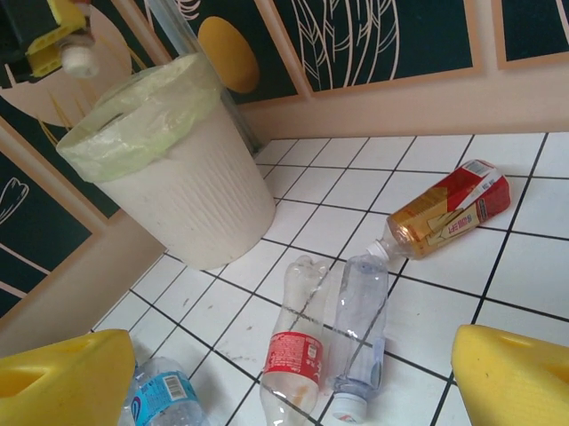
Question: In the gripper's frame, what is the left/right and up/down move toward the white cap located at (x=348, y=407)?
Answer: Right by 58 mm / down by 231 mm

Question: Tell me how much farther the gripper must advance to line up with the white cap located at (x=348, y=407).
Answer: 143 mm

